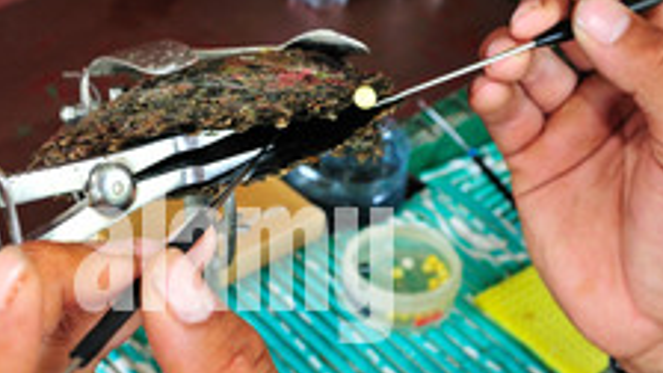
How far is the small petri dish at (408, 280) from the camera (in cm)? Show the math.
Endpoints: (340, 272), (462, 272)
Physical size ≈ 4.4 cm
Size in the image = 462 - 340 = 122 px
Focal length ≈ 1210 px
Distance = focal length * physical size / size in the image = 1210 * 4.4 / 122 = 43.6 cm
